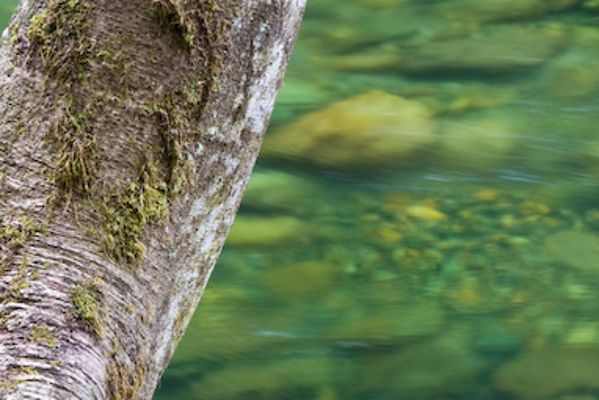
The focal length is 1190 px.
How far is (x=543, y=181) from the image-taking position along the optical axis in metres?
5.89

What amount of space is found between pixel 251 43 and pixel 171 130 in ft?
0.54

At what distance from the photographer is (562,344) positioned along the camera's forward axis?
4718mm

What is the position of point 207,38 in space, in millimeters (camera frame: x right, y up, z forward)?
(-118, 207, 1541)

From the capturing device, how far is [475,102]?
21.5 feet

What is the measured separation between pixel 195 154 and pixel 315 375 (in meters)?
3.09

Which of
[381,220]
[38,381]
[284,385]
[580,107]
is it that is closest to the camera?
[38,381]

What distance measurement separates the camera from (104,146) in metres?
1.52

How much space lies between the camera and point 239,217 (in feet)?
18.0

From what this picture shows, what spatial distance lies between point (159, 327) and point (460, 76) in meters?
5.34

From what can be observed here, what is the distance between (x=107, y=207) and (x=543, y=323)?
140 inches

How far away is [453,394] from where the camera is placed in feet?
14.6

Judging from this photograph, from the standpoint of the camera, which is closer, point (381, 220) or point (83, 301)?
point (83, 301)

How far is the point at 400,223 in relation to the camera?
550 centimetres

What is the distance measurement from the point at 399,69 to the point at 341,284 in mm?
2091

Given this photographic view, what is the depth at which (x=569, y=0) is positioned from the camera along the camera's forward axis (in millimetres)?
7625

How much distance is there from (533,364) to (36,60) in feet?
11.2

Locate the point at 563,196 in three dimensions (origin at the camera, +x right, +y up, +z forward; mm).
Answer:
(1229, 11, 5772)

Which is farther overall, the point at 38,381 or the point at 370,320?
the point at 370,320

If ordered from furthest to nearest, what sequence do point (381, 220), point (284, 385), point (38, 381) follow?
point (381, 220) → point (284, 385) → point (38, 381)

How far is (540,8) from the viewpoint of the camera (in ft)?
24.8

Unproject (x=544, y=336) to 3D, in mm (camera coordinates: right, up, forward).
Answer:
(950, -534, 4764)
